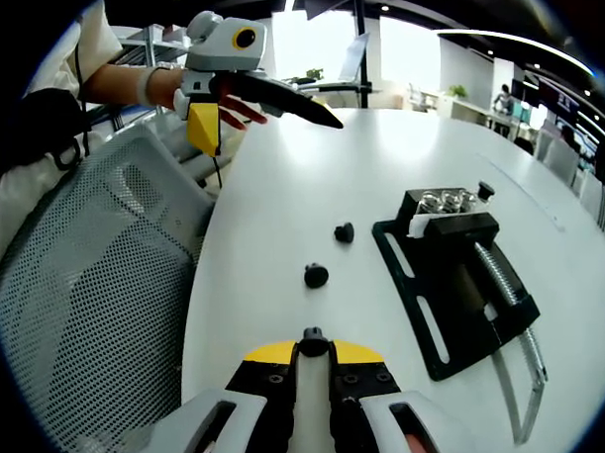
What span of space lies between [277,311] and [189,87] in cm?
19.6

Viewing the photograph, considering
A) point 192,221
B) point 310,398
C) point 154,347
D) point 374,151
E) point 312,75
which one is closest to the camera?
point 310,398

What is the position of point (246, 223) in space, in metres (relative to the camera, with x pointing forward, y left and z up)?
(0.228, 0.063, 0.004)

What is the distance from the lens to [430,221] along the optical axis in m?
0.140

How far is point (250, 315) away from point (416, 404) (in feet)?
0.431

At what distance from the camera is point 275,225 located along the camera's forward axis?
22.1cm

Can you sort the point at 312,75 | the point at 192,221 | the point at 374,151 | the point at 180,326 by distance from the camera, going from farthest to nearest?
the point at 312,75 → the point at 374,151 → the point at 192,221 → the point at 180,326

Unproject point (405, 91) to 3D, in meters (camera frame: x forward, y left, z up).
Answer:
(3.503, -2.210, 3.014)

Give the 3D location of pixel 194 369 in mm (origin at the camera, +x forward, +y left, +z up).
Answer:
(112, 80, -102)

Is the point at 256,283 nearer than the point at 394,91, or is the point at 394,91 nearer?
the point at 256,283

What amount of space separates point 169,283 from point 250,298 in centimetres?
10.7

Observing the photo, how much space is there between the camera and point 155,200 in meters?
0.208

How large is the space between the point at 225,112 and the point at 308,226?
18.7 cm

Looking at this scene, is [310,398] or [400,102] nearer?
[310,398]

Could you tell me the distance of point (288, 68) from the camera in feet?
11.143

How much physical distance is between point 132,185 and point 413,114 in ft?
2.858

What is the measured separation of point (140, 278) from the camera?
15.9 centimetres

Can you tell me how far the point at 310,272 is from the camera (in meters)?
0.154

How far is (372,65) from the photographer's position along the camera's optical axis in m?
3.283

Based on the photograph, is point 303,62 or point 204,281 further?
point 303,62

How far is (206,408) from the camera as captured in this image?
0.039 m

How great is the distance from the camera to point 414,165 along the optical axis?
0.304 m

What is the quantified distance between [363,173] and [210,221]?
0.712 feet
